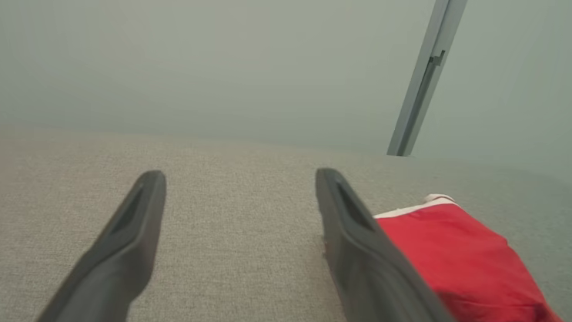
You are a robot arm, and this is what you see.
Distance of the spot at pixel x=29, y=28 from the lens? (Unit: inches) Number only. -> 26.5
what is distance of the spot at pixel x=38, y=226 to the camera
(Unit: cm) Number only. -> 29.7
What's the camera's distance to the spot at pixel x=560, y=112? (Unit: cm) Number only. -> 100.0
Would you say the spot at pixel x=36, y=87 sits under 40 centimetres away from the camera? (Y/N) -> N
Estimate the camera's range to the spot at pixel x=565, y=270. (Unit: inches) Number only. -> 15.6
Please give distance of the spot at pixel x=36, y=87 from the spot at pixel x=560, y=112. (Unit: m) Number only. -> 1.225
